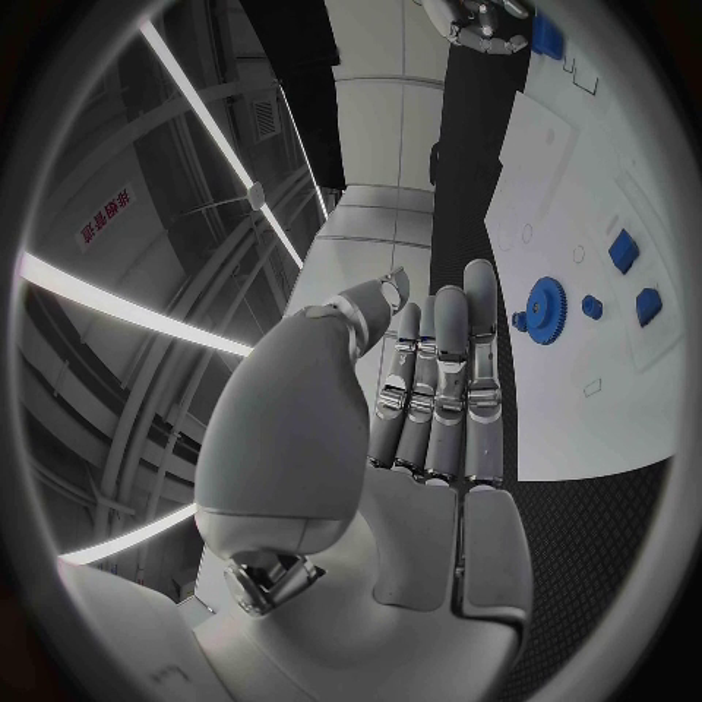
Depth to point x=473, y=202, please.
A: 0.18 metres
B: 0.39 metres
C: 0.84 metres
B
What's the range from the camera to point x=449, y=167?
A: 0.59 metres
B: 0.14 metres
C: 0.29 metres
D: 1.20 metres
A
Report the depth value at point x=223, y=302.
A: 2.10 metres
B: 3.47 metres
A
Between point x=202, y=285 and point x=218, y=227, which is further from where the shot was taken?
A: point x=202, y=285
B: point x=218, y=227
B
